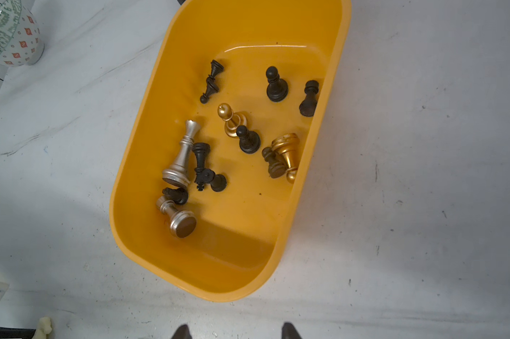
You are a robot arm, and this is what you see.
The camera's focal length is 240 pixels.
vertical gripper-frame offset to the storage box at (137,153)? Use a full sentence. -> The vertical component of the storage box at (137,153)'s offset from the gripper axis, in the wrist image, is 23mm up.
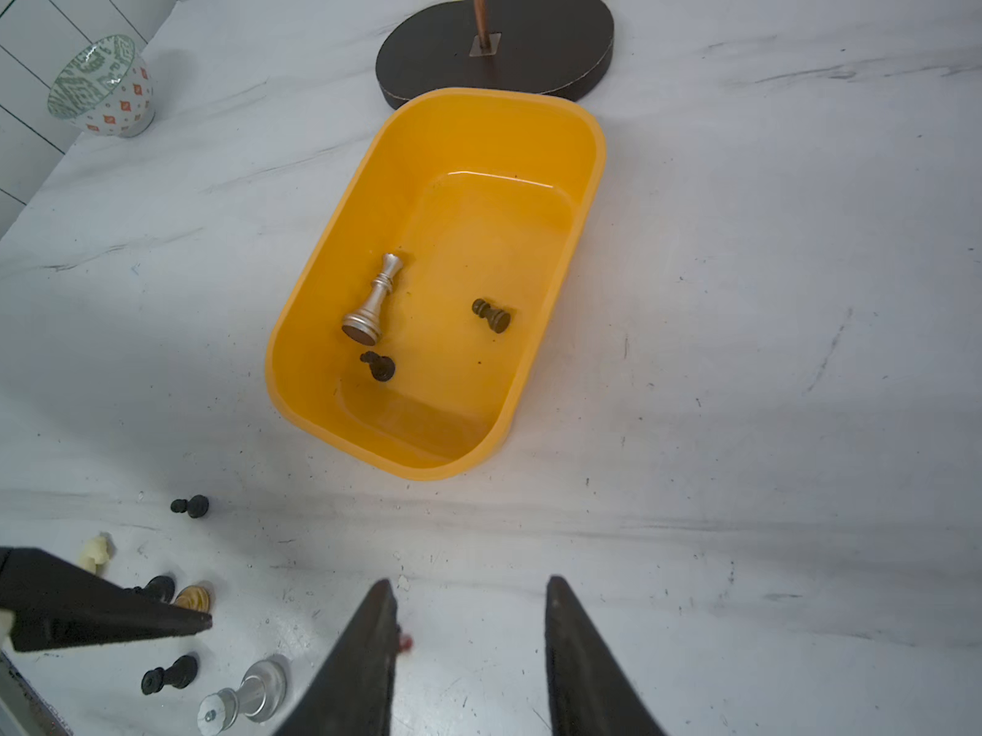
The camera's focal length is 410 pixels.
vertical gripper-frame offset to the storage box at (467,128)? Use a full sentence. -> The vertical component of the storage box at (467,128)'s offset from the gripper axis, in the wrist image, is 99mm up.
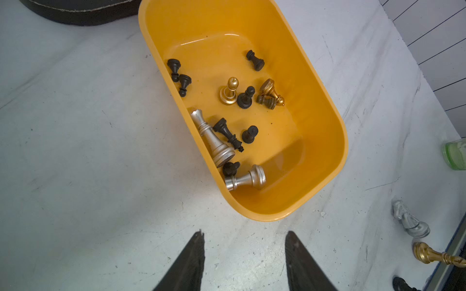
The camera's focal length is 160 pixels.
vertical gripper-frame offset to the storage box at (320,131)? Use a full sentence. -> The vertical component of the storage box's offset from the gripper axis, in the wrist image, is 6mm up.
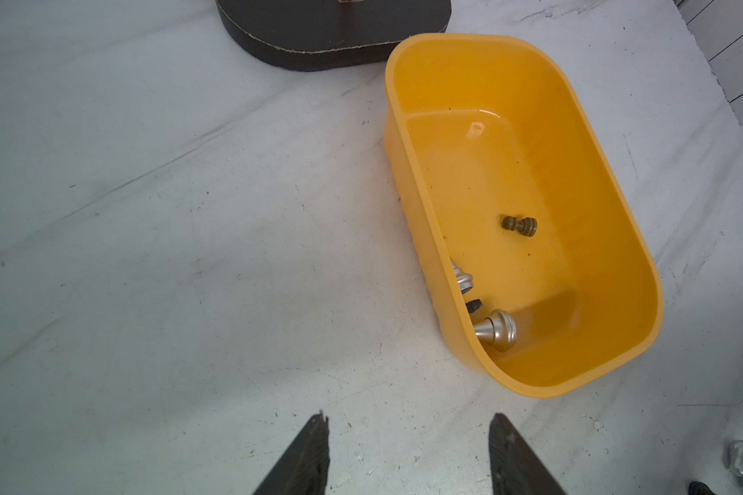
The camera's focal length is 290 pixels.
vertical gripper-frame offset to the yellow storage box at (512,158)? Use a full sentence. -> The vertical component of the yellow storage box's offset from the gripper axis, in the wrist image, is 43mm up.
